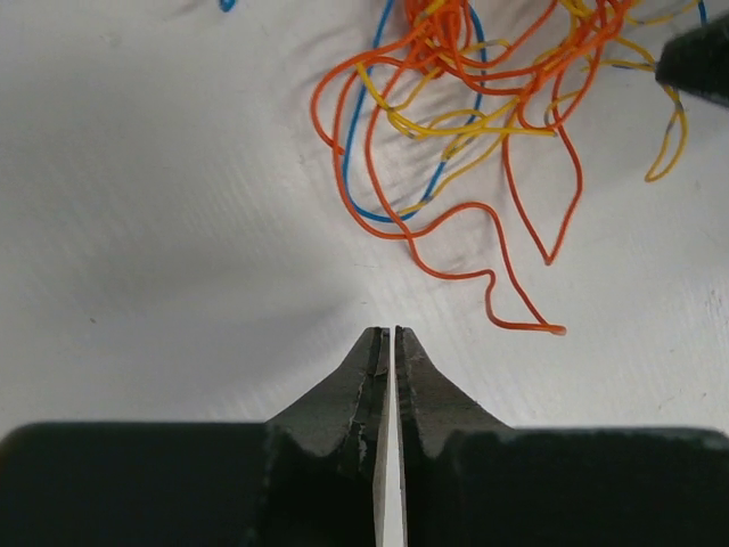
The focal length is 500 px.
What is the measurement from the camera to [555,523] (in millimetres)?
29

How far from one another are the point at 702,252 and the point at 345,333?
6.59 inches

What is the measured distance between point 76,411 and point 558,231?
0.611 feet

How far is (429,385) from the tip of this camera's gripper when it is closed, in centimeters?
5.4

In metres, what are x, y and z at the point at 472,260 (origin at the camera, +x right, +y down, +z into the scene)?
(0.041, -0.005, 0.189)

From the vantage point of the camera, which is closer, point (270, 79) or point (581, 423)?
point (270, 79)

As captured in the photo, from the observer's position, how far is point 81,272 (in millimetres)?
158

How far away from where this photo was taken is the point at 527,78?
17.7cm

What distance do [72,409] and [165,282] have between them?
0.052 metres

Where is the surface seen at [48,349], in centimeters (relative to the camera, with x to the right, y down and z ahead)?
(-10.0, 2.4, 16.1)

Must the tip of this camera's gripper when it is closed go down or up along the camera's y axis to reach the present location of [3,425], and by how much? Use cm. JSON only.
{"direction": "down", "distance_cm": 2.9}

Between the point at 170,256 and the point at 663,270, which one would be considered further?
the point at 663,270

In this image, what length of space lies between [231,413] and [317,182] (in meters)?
0.088

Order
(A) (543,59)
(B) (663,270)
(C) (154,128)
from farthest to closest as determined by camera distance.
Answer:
(B) (663,270), (A) (543,59), (C) (154,128)

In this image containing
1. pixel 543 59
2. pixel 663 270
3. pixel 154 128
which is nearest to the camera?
pixel 154 128

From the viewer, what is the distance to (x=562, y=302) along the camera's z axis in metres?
0.203

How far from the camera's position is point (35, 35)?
0.142 m

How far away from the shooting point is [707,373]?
23.2 cm

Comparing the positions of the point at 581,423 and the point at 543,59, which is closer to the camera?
the point at 543,59

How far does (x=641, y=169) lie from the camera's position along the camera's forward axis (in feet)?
0.649

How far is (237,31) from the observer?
15.3cm

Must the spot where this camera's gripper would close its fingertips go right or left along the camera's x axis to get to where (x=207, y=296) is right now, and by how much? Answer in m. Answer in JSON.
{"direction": "left", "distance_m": 0.059}

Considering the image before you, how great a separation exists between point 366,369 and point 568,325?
134 millimetres

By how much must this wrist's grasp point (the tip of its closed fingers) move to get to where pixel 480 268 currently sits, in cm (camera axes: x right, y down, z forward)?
(3.8, -2.2, 4.1)

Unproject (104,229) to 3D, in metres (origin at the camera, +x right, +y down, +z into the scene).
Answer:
(-0.080, -0.013, 0.157)

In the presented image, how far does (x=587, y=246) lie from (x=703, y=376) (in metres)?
0.103

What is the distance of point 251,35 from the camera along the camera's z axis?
0.154 meters
